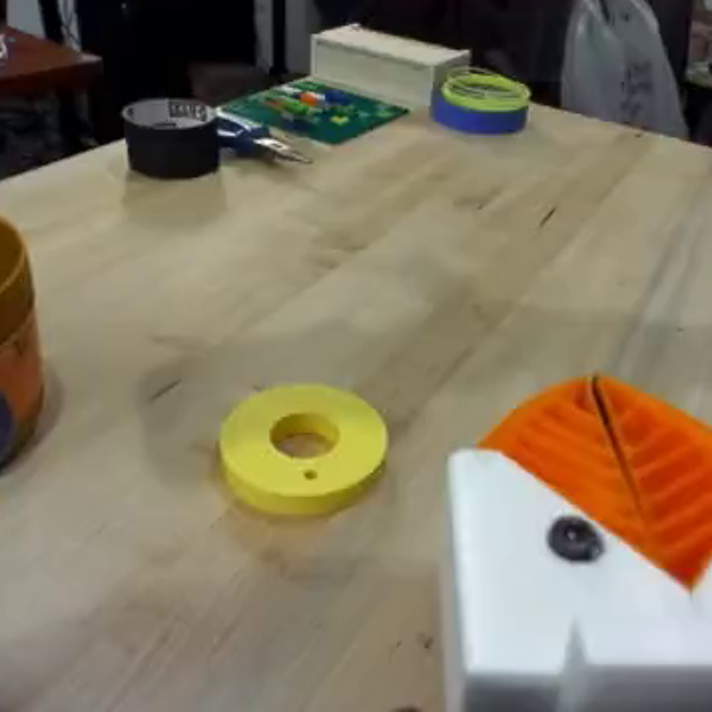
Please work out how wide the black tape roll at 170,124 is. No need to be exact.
approximately 80 mm
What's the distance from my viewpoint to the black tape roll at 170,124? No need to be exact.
approximately 664 mm
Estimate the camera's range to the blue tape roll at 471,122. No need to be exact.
approximately 860 mm
